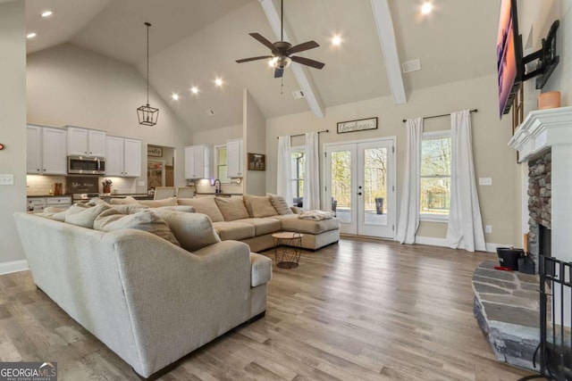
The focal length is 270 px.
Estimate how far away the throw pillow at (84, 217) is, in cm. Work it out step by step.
Edges: (66, 222), (110, 207)
True size: about 33.5 cm
Size in the image = sqrt((110 - 66)^2 + (222 - 207)^2) = 46 px
Depth = focal length * true size / size in the image = 270 * 33.5 / 46 = 196.6 cm
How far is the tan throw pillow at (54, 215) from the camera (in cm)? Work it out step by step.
Edges: (36, 213), (65, 215)
True size: about 27.1 cm
Size in the image = sqrt((65 - 36)^2 + (215 - 213)^2) = 29 px
Depth = focal length * true size / size in the image = 270 * 27.1 / 29 = 252.3 cm
